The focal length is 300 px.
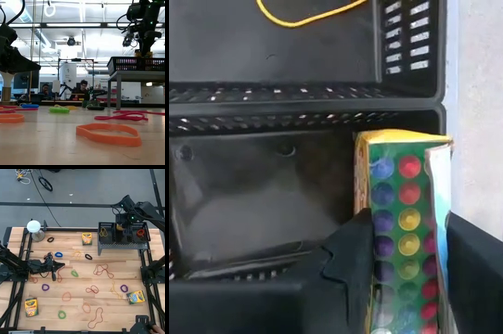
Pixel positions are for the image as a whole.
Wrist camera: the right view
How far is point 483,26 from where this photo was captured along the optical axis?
1.20 metres

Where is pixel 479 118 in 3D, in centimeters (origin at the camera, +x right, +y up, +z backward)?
(64.3, 22.0, -127.1)

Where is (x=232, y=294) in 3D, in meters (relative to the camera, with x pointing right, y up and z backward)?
(-0.012, -0.015, -0.037)

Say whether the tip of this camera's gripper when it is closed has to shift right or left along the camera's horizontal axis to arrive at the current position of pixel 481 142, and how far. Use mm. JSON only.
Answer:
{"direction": "right", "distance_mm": 643}

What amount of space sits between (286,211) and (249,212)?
0.070ft

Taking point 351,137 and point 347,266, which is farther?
point 351,137

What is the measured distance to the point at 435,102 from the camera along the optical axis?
142 millimetres

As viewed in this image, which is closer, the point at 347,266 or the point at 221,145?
the point at 347,266

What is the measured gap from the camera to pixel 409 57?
0.16 meters

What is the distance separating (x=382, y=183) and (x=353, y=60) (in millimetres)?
118

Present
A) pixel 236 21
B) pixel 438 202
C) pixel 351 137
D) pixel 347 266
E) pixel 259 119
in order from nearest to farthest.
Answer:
pixel 347 266 → pixel 438 202 → pixel 259 119 → pixel 236 21 → pixel 351 137

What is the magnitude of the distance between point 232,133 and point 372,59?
9.4 cm

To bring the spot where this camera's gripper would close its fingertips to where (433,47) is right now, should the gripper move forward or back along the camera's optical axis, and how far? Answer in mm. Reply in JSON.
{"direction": "forward", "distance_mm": 35}

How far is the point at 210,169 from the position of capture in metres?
0.18

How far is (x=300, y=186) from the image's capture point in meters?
0.19

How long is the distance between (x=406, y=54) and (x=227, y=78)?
0.10m

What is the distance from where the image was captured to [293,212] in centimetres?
19.4

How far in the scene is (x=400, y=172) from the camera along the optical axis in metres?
0.09

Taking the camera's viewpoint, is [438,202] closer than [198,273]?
Yes

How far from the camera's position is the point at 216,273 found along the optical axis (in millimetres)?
191

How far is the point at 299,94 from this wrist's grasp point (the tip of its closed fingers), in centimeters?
8.3

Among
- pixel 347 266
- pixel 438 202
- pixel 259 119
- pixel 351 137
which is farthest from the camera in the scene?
pixel 351 137

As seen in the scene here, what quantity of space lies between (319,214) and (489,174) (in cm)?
135.6

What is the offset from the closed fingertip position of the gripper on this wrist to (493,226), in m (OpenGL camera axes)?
(0.760, -0.280, -1.287)

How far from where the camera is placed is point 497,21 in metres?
1.21

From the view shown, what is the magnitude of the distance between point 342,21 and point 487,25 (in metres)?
1.32

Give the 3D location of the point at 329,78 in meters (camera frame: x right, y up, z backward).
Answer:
(-0.004, 0.053, -0.184)
